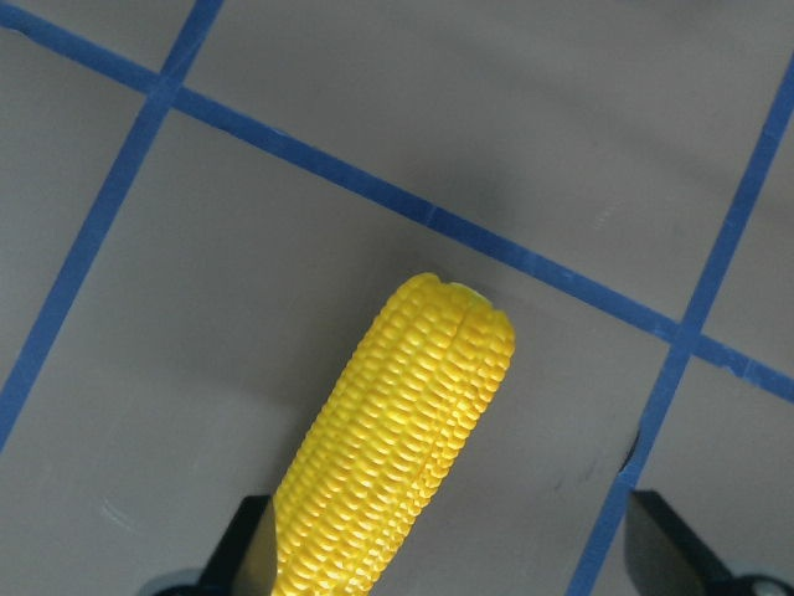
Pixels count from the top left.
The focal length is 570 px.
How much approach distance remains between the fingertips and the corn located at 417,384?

3.1 centimeters more.

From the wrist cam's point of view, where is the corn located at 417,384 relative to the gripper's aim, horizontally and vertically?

Just 0.7 centimeters left and 2.7 centimeters up.

